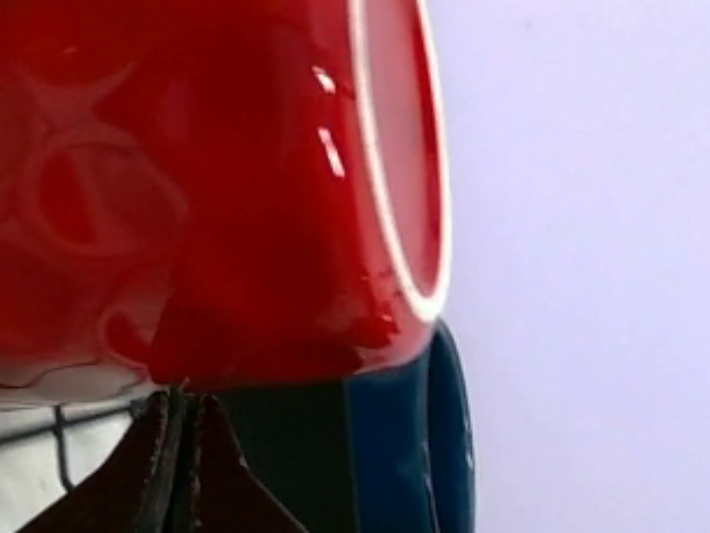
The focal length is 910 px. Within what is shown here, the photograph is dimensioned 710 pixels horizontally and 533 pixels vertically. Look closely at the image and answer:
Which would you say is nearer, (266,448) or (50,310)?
(50,310)

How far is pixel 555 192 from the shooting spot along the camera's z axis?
692 mm

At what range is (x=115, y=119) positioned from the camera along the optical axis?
0.113 m

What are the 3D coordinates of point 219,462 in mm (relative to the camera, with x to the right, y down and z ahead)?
(-16, 24, 108)

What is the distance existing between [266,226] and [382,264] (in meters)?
0.015

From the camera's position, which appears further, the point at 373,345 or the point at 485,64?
the point at 485,64

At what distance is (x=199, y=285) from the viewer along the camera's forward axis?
117 mm

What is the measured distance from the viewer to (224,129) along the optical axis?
110mm

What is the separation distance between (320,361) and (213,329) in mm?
15

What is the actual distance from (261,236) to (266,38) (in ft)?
0.077

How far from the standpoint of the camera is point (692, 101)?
2.227 feet

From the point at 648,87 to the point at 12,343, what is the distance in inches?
24.88

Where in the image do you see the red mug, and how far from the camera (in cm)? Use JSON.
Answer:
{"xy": [110, 136], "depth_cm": 11.4}

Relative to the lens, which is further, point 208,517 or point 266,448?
point 266,448

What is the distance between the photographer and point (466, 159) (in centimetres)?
71.3

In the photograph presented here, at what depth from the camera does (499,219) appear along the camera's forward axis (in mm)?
698

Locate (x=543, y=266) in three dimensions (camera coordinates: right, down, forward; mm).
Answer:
(133, 1, 683)

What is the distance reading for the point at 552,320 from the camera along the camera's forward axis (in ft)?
2.216
